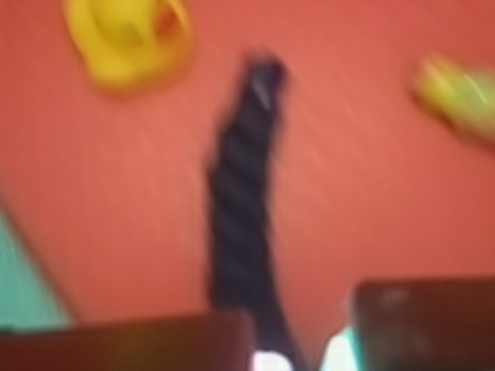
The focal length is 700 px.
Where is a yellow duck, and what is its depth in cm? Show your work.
Location: (128, 24)
Endpoints: (75, 46), (180, 4)
Apparent size = sqrt((180 - 75)^2 + (46 - 4)^2) = 113 px
Real size ≈ 3.1 cm
Depth = focal length * real size / apparent size = 700 * 3.1 / 113 = 19.2 cm
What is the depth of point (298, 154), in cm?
19.4
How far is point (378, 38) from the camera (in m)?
0.20
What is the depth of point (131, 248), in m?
0.19
